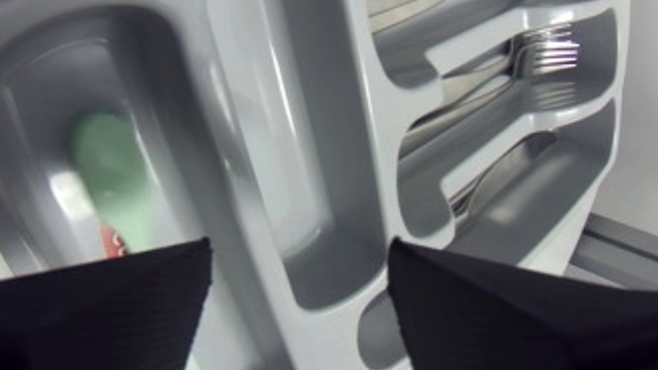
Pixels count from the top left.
| depth at the surface at column 65, row 286 | 0.061m |
| distant one of the surface at column 457, row 7, the surface at column 174, row 173 | the surface at column 457, row 7 |
| proximity winner the surface at column 453, row 177 vs the surface at column 333, row 101 | the surface at column 333, row 101 |
| depth of the surface at column 298, row 5 | 0.139m |
| the surface at column 383, row 11 distance to camera | 0.188m |
| direct distance the surface at column 457, row 7–the surface at column 333, row 101 | 0.109m |
| real distance the surface at column 174, row 173 to the surface at column 65, row 286 | 0.092m |
